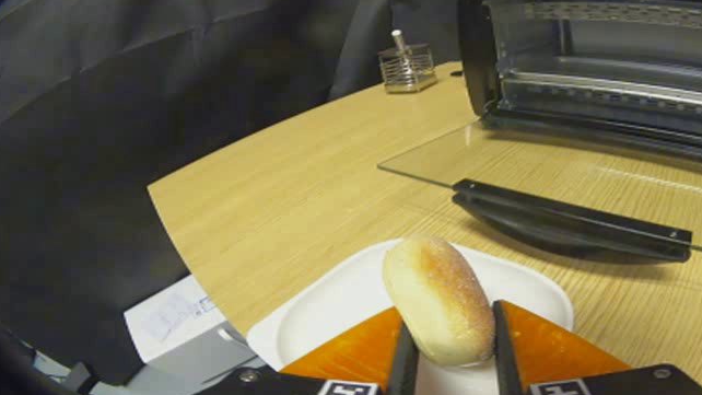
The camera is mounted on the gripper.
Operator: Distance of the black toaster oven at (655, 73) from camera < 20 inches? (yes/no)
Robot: yes
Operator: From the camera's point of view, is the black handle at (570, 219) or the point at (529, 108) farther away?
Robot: the point at (529, 108)
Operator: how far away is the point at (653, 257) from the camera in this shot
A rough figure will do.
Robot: 5 inches
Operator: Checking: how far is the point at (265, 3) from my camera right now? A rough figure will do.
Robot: 36 inches
